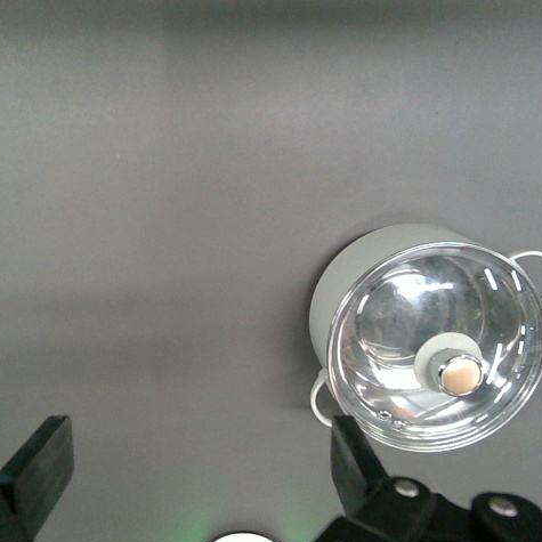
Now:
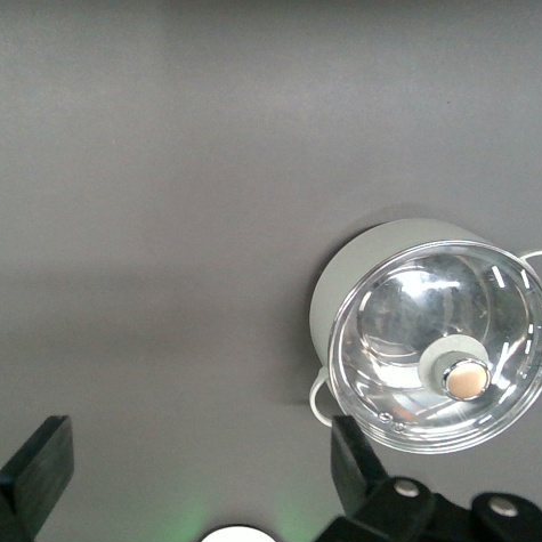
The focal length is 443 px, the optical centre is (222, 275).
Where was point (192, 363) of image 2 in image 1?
[195, 369]
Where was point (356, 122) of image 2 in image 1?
[349, 133]
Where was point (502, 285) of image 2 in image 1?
[494, 287]
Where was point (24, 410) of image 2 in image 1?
[31, 417]
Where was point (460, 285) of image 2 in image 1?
[453, 286]
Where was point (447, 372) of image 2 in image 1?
[442, 368]
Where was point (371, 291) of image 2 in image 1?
[368, 294]
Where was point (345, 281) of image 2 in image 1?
[342, 284]
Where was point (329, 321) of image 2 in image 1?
[327, 324]
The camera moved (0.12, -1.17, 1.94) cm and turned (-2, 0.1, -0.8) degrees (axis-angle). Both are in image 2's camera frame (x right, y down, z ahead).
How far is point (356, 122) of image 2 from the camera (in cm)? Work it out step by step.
Same point in image 1: (349, 133)
Lens distortion: small
With the camera's turn undone = (349, 133) rotated by (2, -0.1, 0.8) degrees = (352, 118)
Parallax in x = 352 - 356 = -4 px, too small to triangulate
Depth by eye ≈ 52.4 cm
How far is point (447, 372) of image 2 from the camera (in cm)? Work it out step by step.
Same point in image 1: (442, 368)
Lens distortion: small
With the camera's turn undone = (442, 368) rotated by (2, -0.1, 0.8) degrees = (438, 355)
Parallax in y = 355 - 372 = -17 px
Pixels from centre = 355 - 275 = 80 px
Depth = (focal length · move down - pixels from centre · move ahead) / parallax = (443 · (-1.17) - 80 · 1.94) / (-17) = (-518.31 - 155.2) / (-17) = -673.51 / (-17) = 39.6 cm
